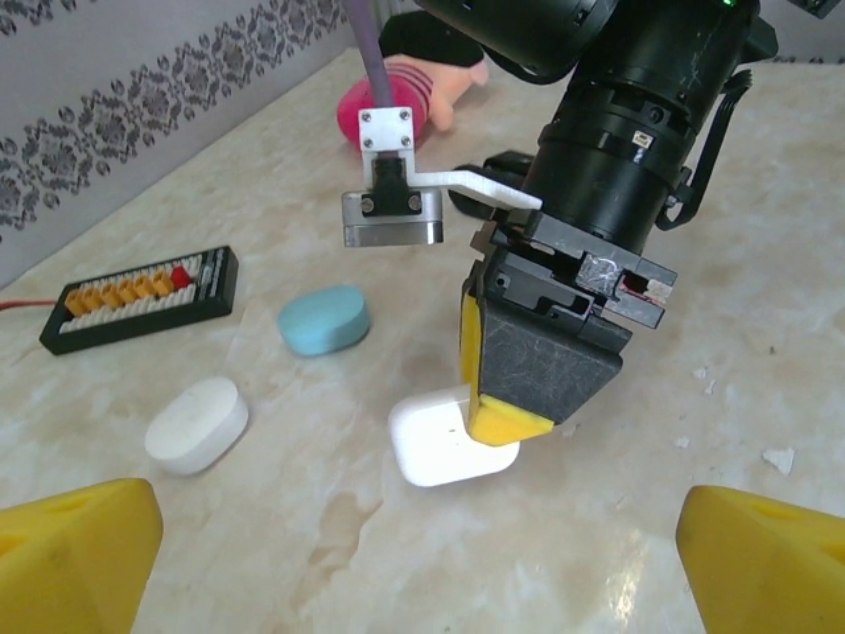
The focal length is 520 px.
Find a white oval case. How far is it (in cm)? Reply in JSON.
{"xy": [196, 423], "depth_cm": 29.2}
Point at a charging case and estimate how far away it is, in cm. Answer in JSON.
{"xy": [442, 447], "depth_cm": 23.4}
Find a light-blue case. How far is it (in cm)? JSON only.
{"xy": [324, 320], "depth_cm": 33.4}
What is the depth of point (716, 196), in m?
0.389
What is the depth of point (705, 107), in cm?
19.4
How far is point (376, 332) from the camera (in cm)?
35.3
